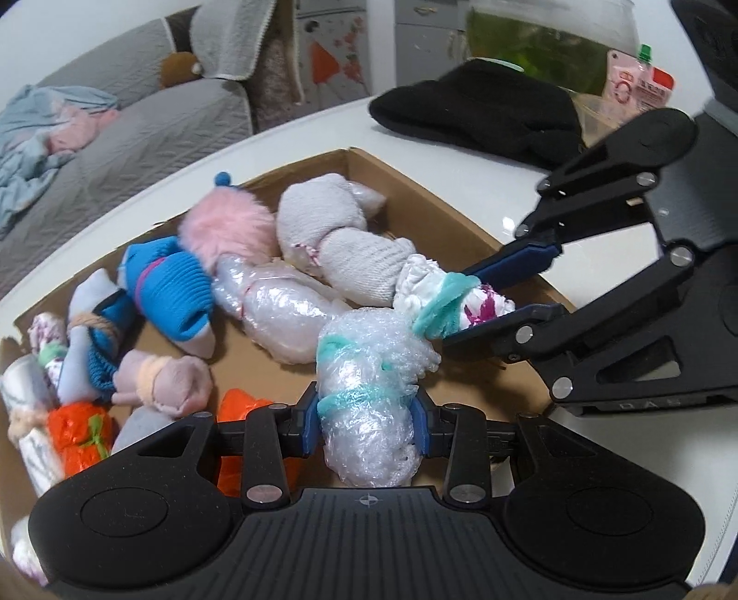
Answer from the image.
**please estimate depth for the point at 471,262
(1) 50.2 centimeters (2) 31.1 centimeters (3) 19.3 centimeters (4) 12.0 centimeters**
3

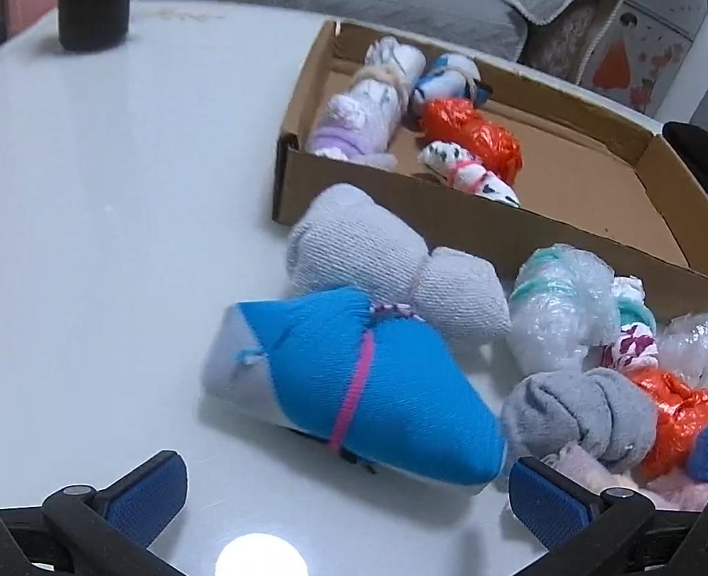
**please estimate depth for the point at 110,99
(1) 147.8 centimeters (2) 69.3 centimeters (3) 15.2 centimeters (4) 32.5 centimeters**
4

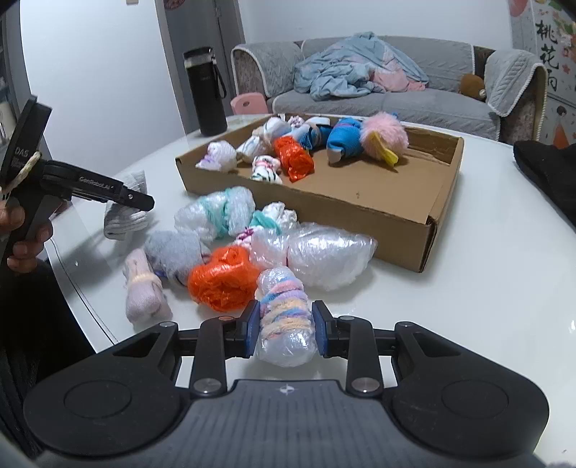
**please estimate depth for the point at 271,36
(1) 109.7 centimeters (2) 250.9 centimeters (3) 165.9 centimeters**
3

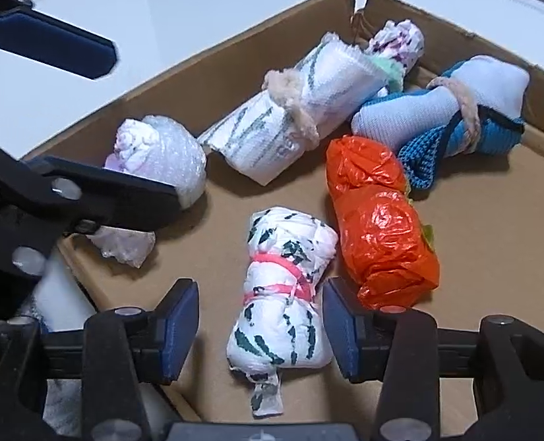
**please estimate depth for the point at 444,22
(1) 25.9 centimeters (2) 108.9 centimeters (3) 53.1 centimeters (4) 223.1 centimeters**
1

